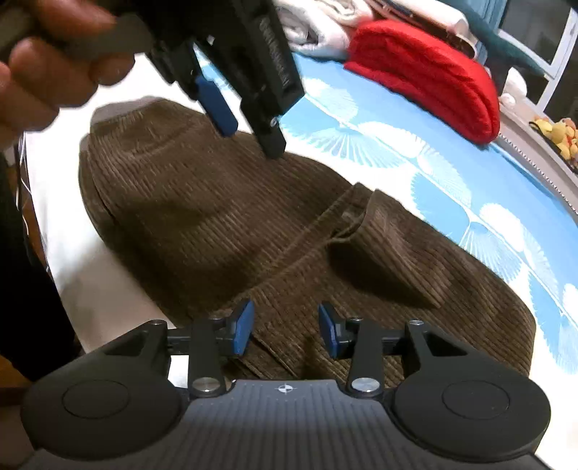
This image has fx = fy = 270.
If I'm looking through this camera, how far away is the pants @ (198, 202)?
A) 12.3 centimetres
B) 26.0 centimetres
B)
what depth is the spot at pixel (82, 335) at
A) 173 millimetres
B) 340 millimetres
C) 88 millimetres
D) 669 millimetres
A)
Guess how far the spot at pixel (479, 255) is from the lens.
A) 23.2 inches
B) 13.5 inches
B)
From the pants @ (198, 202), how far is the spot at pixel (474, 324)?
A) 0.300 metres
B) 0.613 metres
A)
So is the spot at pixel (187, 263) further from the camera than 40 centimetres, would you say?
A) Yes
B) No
B)
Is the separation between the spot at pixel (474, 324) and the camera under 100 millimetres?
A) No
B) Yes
A)
